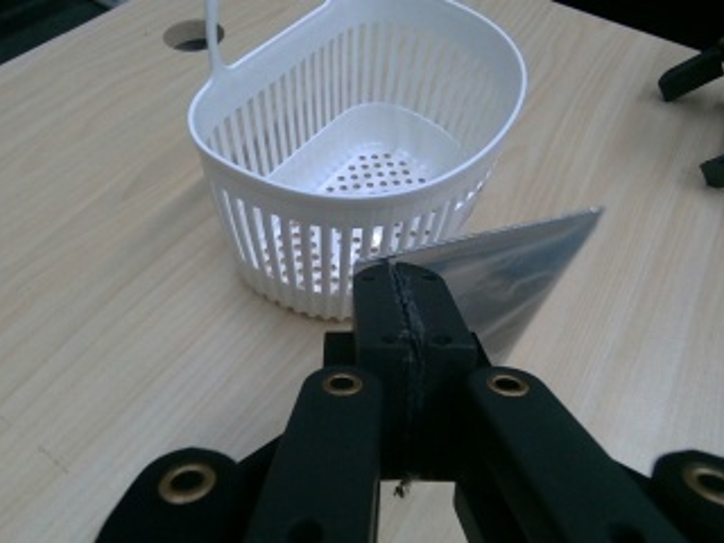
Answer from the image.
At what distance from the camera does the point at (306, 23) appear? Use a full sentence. The point at (306, 23) has a depth from the camera of 23.7 centimetres.
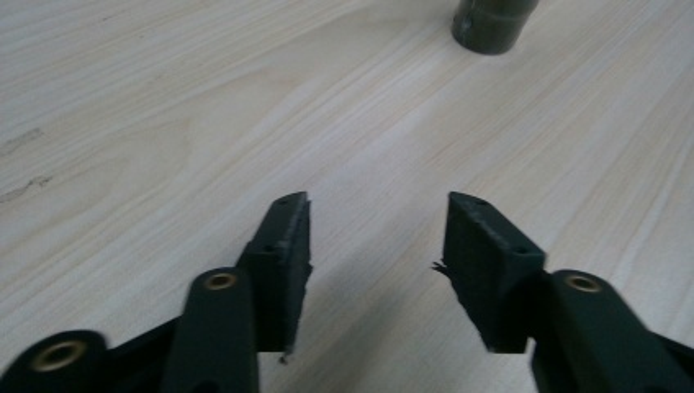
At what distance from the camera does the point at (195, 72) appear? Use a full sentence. The point at (195, 72) has a depth from the camera of 17.5 centimetres.
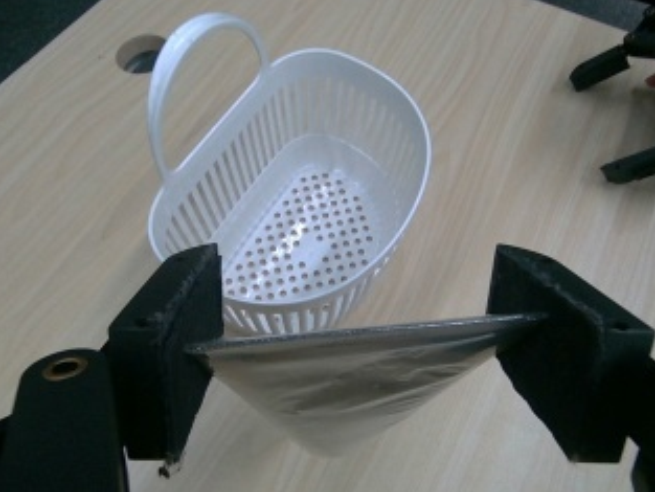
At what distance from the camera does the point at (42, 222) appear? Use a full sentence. The point at (42, 222) has a depth from the camera of 32.8 centimetres.
